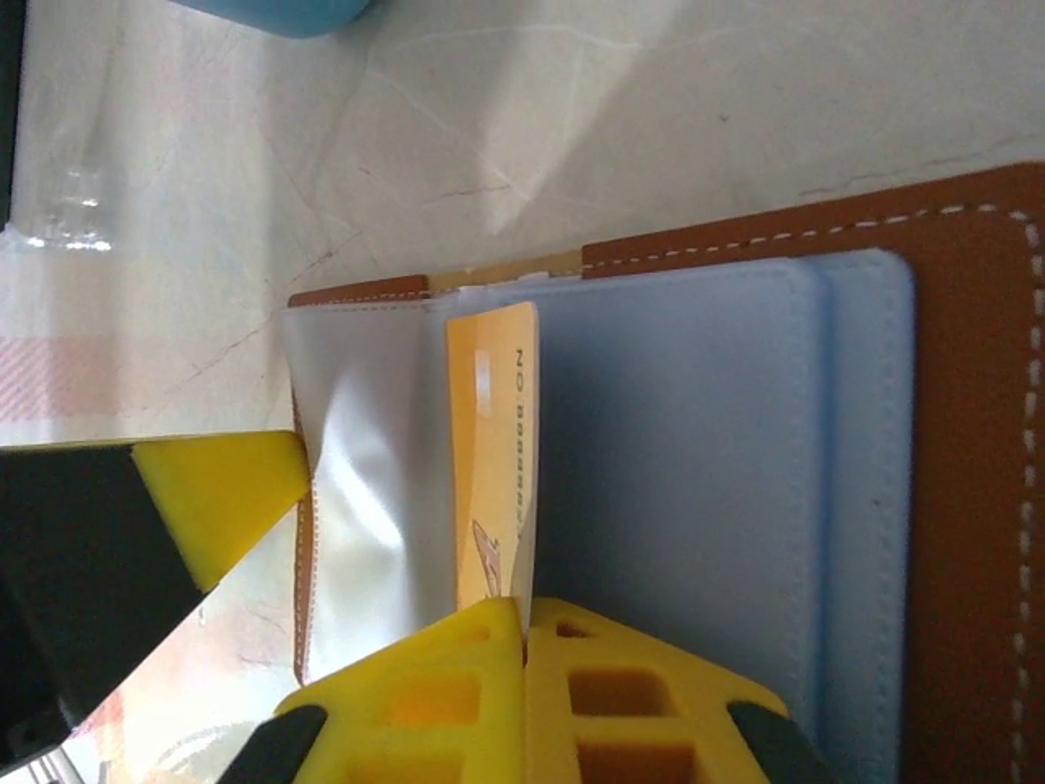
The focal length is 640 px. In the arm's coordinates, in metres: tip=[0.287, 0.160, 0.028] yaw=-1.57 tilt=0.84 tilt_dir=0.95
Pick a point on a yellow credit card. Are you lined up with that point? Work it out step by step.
Yellow credit card: at (493, 443)
Going straight down, the gripper lands at: (579, 612)
Error right in the picture ≈ -0.009 m
Error up in the picture ≈ 0.027 m
Picture right, in the arm's axes = (cos(yaw), sin(yaw)) = (cos(-1.57), sin(-1.57)) = (0.001, -1.000)
Picture up, in the arm's axes = (-sin(yaw), cos(yaw)) = (1.000, 0.001)
Move = error right × picture right + error up × picture up = -0.009 × (0.001, -1.000) + 0.027 × (1.000, 0.001) = (0.027, 0.009) m
New position = tip + move = (0.287, 0.160) + (0.027, 0.009) = (0.314, 0.169) m
Length of the move = √(0.027² + 0.009²) = 0.028 m
Lined up (within 0.02 m)? 0.028 ≥ 0.02, so no
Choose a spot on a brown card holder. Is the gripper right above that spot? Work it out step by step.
Brown card holder: at (980, 492)
Going straight down, the gripper lands at: (579, 612)
Error right in the picture ≈ 0.052 m
Error up in the picture ≈ 0.024 m
Picture right, in the arm's axes = (cos(yaw), sin(yaw)) = (cos(-1.57), sin(-1.57)) = (0.001, -1.000)
Picture up, in the arm's axes = (-sin(yaw), cos(yaw)) = (1.000, 0.001)
Move = error right × picture right + error up × picture up = 0.052 × (0.001, -1.000) + 0.024 × (1.000, 0.001) = (0.024, -0.052) m
New position = tip + move = (0.287, 0.160) + (0.024, -0.052) = (0.311, 0.108) m
Length of the move = √(0.024² + (-0.052)²) = 0.057 m
Lined up (within 0.02 m)? 0.057 ≥ 0.02, so no
